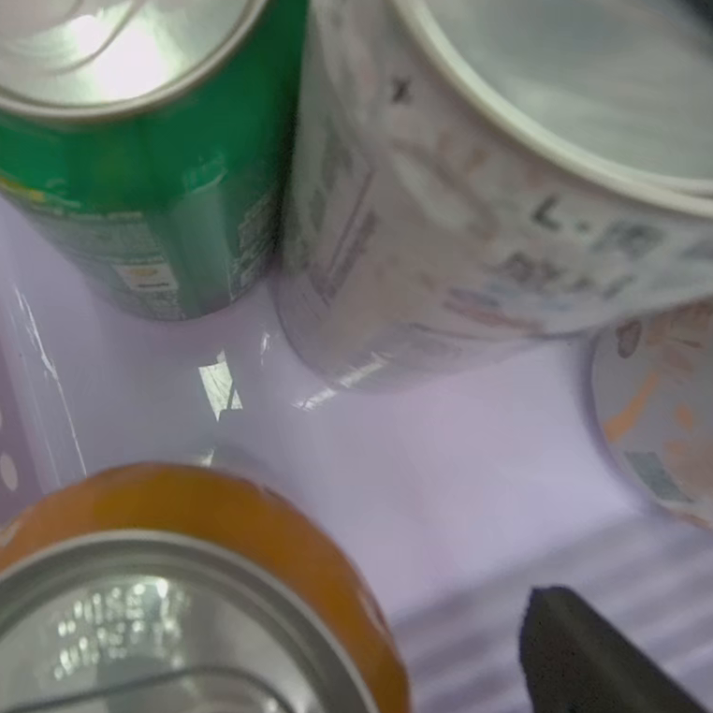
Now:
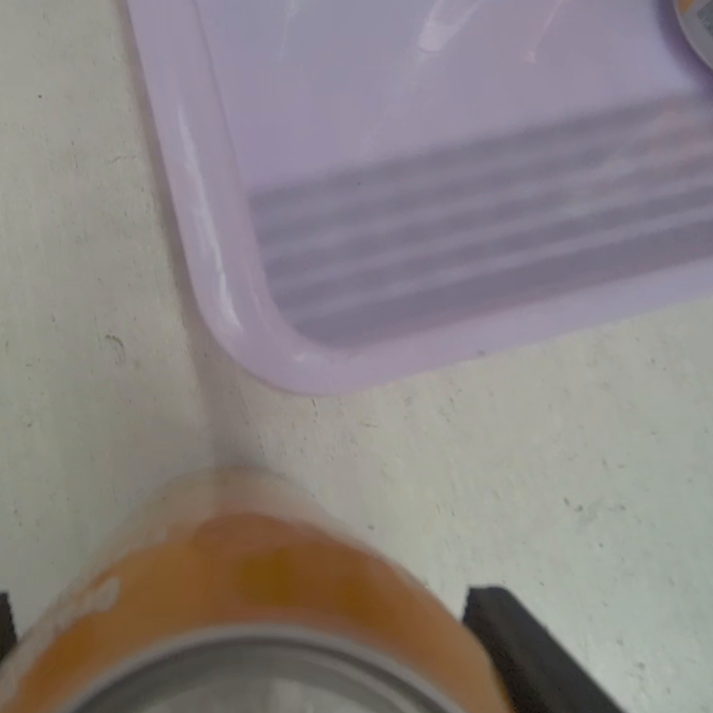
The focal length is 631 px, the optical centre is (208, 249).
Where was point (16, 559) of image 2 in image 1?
out of view
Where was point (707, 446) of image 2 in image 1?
out of view
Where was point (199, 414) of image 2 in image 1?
out of view
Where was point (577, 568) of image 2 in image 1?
out of view
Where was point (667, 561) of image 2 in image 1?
out of view
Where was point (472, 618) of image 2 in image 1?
on the gripper
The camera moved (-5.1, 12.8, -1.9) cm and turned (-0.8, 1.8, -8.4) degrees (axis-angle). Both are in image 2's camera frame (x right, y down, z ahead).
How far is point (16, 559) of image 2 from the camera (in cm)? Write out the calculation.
Match in image 1: out of view, so can't triangulate
Depth by eye ≈ 16.3 cm
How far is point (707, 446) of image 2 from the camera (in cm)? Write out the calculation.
Match in image 1: out of view, so can't triangulate
Depth by eye ≈ 17.4 cm
